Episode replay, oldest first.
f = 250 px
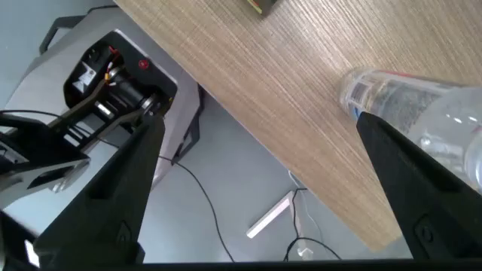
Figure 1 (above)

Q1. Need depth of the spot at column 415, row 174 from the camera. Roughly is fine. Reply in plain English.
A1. From the lens, the spot at column 415, row 174 is about 83 millimeters away.

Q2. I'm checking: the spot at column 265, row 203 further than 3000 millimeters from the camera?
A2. No.

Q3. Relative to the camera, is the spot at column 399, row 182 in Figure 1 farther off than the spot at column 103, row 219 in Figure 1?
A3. Yes.

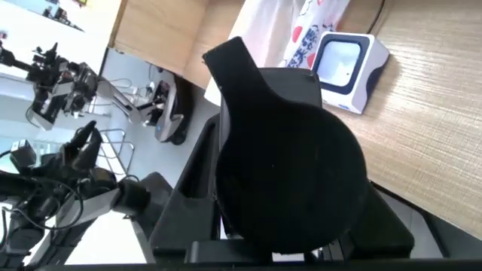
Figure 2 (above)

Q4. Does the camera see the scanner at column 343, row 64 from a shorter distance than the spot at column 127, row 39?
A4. Yes.

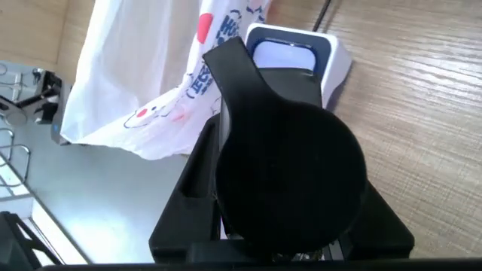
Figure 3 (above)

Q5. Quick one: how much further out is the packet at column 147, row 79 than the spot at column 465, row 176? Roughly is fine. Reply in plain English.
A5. Relative to the spot at column 465, row 176, the packet at column 147, row 79 is further back by 167 millimeters.

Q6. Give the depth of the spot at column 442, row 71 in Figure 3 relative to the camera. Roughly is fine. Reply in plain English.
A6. The distance between the camera and the spot at column 442, row 71 in Figure 3 comes out to 200 millimeters.

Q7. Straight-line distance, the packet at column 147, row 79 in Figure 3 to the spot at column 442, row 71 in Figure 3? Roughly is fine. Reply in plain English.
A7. Taking depth into account, the packet at column 147, row 79 in Figure 3 and the spot at column 442, row 71 in Figure 3 are 338 millimeters apart.

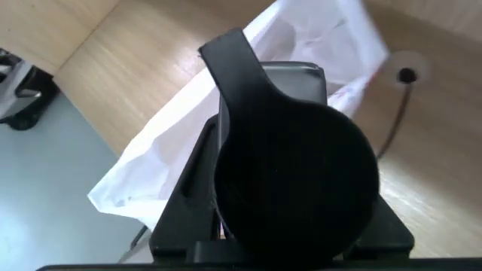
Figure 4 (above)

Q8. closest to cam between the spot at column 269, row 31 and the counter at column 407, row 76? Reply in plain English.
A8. Of the spot at column 269, row 31 and the counter at column 407, row 76, the shallower in depth is the spot at column 269, row 31.

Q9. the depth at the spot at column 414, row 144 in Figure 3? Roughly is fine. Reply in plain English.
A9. By my estimate, the spot at column 414, row 144 in Figure 3 is 205 millimeters from the camera.

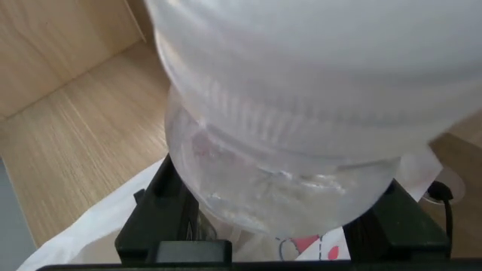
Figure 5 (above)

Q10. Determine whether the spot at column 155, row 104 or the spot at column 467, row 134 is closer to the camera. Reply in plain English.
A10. From the camera's viewpoint, the closer of the spot at column 155, row 104 and the spot at column 467, row 134 is the spot at column 467, row 134.

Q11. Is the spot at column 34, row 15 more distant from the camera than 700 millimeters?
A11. No.

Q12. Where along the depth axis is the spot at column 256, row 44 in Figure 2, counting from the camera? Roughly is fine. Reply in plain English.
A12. The camera sees the spot at column 256, row 44 in Figure 2 at a depth of 519 millimeters.

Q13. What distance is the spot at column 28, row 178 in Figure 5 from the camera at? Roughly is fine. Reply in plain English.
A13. The camera is separated from the spot at column 28, row 178 in Figure 5 by 334 millimeters.

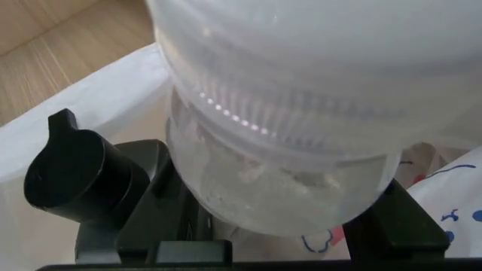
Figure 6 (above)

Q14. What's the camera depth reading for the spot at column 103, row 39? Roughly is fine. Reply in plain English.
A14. The spot at column 103, row 39 is at a depth of 338 millimeters.

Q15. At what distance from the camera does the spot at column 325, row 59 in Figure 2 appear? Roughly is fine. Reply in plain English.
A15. The estimated depth of the spot at column 325, row 59 in Figure 2 from the camera is 399 millimeters.

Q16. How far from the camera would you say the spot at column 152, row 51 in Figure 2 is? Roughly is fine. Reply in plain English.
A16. The distance between the lens and the spot at column 152, row 51 in Figure 2 is 796 millimeters.

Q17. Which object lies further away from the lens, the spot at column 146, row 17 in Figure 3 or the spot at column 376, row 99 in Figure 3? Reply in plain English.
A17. As for the spot at column 146, row 17 in Figure 3 and the spot at column 376, row 99 in Figure 3, the farther away is the spot at column 146, row 17 in Figure 3.

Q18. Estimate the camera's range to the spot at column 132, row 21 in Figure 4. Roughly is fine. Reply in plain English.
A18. Relative to the camera, the spot at column 132, row 21 in Figure 4 sits at a depth of 522 millimeters.

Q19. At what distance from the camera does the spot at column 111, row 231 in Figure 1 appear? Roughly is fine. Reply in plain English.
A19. The spot at column 111, row 231 in Figure 1 sits 74 millimeters from the camera.

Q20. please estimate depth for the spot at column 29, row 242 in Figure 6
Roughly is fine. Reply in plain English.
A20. The depth of the spot at column 29, row 242 in Figure 6 is 183 millimeters.

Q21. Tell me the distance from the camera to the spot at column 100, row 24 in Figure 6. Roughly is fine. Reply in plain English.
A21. The spot at column 100, row 24 in Figure 6 is at a depth of 365 millimeters.

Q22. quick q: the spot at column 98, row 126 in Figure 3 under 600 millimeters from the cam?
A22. Yes.

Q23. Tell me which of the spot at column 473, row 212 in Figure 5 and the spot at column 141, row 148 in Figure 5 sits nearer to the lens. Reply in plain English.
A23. From the camera's viewpoint, the closer of the spot at column 473, row 212 in Figure 5 and the spot at column 141, row 148 in Figure 5 is the spot at column 473, row 212 in Figure 5.

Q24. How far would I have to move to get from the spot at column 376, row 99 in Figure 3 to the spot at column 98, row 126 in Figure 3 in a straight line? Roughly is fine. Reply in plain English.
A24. The actual distance between the spot at column 376, row 99 in Figure 3 and the spot at column 98, row 126 in Figure 3 is close to 326 millimeters.

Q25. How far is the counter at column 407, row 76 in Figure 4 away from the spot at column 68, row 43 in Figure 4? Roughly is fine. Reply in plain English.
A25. The Euclidean distance from the counter at column 407, row 76 in Figure 4 to the spot at column 68, row 43 in Figure 4 measures 648 millimeters.

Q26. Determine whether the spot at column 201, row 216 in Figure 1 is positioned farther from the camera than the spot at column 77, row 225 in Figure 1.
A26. Yes.

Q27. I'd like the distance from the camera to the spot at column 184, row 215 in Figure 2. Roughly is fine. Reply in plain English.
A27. From the lens, the spot at column 184, row 215 in Figure 2 is about 78 millimeters away.

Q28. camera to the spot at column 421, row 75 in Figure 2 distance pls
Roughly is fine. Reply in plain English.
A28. From the lens, the spot at column 421, row 75 in Figure 2 is about 345 millimeters away.

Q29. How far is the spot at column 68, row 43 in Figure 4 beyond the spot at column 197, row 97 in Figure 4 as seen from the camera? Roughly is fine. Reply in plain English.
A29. The additional distance from the camera to the spot at column 68, row 43 in Figure 4, beyond the spot at column 197, row 97 in Figure 4, is 235 millimeters.

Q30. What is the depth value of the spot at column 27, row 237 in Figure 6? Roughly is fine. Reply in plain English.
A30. The camera depth at the spot at column 27, row 237 in Figure 6 is 184 millimeters.

